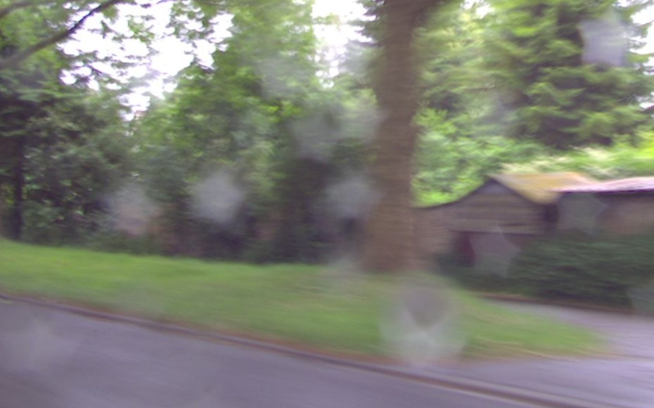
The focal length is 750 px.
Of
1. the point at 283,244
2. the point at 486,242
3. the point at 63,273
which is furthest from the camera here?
the point at 283,244

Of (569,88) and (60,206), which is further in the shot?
(60,206)

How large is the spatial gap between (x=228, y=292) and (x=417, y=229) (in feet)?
9.64

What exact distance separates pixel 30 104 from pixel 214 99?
1078 centimetres

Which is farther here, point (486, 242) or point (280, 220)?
point (280, 220)

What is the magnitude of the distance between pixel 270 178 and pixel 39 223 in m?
14.3

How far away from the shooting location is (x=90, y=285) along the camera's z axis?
35.9ft

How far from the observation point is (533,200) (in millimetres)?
15139

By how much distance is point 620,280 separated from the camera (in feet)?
43.6

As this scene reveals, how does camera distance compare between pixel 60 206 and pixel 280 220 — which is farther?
pixel 60 206

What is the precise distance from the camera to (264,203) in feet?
69.5

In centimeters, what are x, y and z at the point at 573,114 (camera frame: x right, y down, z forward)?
(980, -345, 2927)

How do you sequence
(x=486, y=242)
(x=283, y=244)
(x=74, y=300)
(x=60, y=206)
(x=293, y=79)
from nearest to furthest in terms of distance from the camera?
(x=74, y=300), (x=486, y=242), (x=283, y=244), (x=293, y=79), (x=60, y=206)

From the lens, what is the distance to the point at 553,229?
14981 mm

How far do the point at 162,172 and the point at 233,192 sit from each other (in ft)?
22.7

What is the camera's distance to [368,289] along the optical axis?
989 centimetres

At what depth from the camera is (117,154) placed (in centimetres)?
2929

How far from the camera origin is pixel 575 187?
1752 centimetres

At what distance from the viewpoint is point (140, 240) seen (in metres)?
25.4

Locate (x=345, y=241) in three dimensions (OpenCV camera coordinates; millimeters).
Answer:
(459, 892, 18260)

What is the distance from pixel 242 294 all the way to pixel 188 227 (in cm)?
1450

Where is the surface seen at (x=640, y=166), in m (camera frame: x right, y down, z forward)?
(8.28, -0.97, 19.45)

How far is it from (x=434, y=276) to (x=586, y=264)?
4.62m
